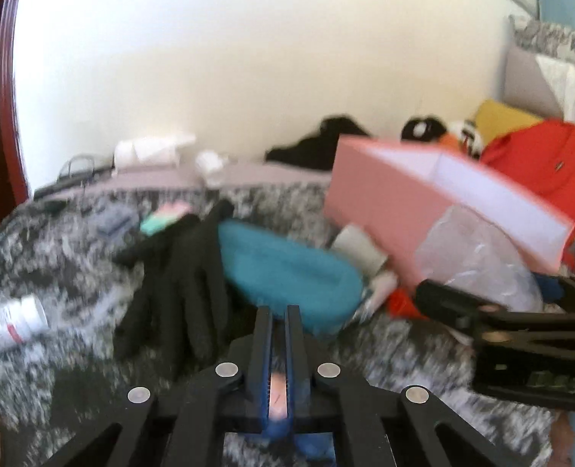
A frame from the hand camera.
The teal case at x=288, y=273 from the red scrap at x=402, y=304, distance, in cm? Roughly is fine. ~14 cm.
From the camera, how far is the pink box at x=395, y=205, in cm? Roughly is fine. ~32 cm.
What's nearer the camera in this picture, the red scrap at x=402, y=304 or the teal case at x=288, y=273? The teal case.
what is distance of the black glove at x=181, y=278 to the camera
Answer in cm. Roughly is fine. ~21 cm.
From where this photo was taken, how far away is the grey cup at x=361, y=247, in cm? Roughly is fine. ~31 cm.
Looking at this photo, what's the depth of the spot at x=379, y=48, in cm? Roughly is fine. ~62 cm.
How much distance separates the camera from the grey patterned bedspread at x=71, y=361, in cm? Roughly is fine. ~17 cm.
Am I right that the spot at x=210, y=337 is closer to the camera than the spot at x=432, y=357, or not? Yep.
